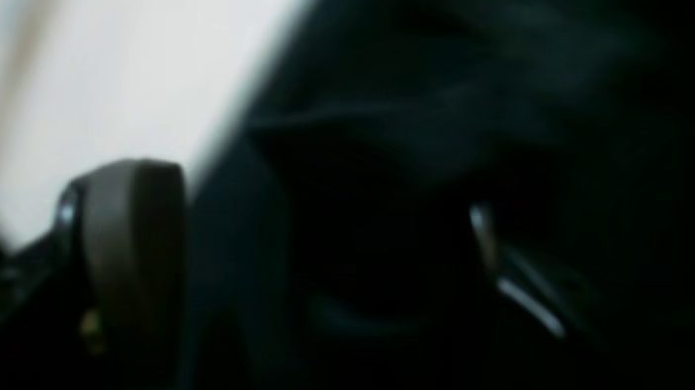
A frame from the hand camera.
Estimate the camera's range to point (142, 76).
213 millimeters
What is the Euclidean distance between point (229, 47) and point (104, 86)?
59 millimeters
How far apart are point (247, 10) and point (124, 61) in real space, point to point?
57 millimeters
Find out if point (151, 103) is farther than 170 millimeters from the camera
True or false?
true
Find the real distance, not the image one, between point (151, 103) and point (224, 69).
34 millimeters
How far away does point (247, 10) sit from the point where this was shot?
205 millimeters
